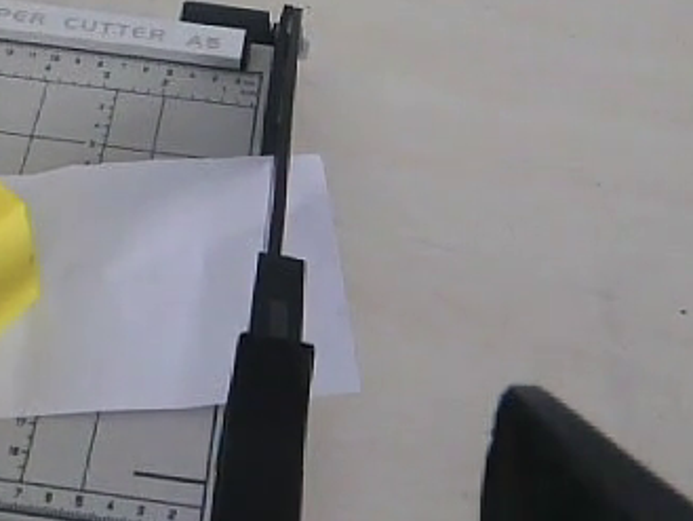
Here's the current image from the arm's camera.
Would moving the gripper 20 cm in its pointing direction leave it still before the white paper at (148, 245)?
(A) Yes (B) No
(A)
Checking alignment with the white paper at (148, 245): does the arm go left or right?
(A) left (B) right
(A)
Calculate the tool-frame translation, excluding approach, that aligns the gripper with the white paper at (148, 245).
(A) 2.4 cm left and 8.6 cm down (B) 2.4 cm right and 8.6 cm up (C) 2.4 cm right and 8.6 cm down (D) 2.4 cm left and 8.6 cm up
(A)
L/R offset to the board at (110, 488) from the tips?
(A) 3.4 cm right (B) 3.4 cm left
(B)
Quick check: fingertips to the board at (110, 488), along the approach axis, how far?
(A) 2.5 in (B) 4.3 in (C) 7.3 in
(C)
